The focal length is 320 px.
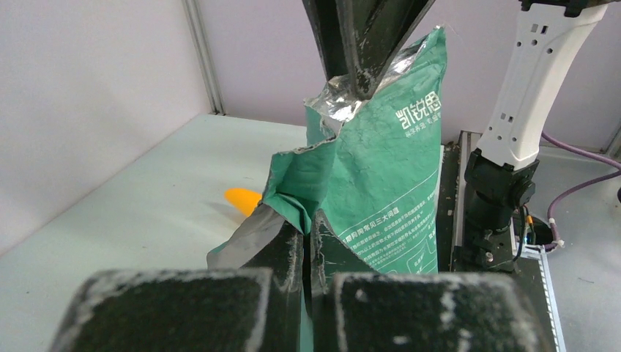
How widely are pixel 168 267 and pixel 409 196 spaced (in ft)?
1.486

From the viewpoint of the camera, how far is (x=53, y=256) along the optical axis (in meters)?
0.547

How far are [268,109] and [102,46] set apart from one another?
0.437m

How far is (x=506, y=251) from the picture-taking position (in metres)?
0.478

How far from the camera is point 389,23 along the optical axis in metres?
0.174

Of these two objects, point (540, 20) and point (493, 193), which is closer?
point (540, 20)

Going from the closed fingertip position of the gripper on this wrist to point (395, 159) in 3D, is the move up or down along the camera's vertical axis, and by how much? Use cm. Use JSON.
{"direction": "up", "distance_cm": 2.9}

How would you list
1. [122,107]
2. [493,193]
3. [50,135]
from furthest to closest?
1. [122,107]
2. [50,135]
3. [493,193]

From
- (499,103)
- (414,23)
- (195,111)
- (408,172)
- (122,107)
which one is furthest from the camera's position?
(195,111)

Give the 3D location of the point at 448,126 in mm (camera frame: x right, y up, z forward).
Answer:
(338, 124, 783)

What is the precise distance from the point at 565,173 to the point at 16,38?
104.8 centimetres

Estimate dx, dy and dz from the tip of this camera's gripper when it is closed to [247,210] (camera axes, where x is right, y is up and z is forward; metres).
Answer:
(-0.111, -0.041, 0.400)

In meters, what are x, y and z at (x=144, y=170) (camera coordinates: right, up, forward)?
(-0.398, 0.014, 0.742)

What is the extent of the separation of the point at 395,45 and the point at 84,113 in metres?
0.708

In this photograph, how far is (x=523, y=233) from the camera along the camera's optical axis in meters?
0.511

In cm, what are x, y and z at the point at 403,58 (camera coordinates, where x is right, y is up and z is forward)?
(5.6, 7.3, 19.5)

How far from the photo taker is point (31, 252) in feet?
1.827

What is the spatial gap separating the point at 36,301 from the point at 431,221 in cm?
59.1

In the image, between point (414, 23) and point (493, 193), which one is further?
point (493, 193)

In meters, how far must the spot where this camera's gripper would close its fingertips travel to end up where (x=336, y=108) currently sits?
0.064

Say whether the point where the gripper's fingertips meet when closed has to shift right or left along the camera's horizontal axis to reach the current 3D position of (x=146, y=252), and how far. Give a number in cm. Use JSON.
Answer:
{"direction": "left", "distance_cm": 28.5}

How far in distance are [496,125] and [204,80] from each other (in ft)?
2.697

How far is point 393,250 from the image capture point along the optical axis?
0.650 feet

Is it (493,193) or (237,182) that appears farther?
(237,182)

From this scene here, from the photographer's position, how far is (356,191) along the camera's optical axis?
185 millimetres

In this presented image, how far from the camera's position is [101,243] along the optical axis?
56.3 cm

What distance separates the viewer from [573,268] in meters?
0.461
